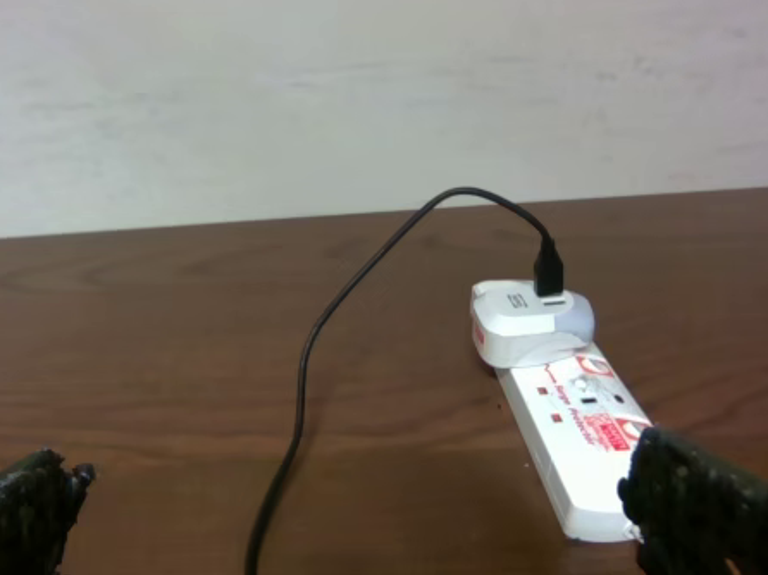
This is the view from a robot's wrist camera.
The straight-line distance between the gripper tips and the white adapter at <581, 419> is 25 cm.
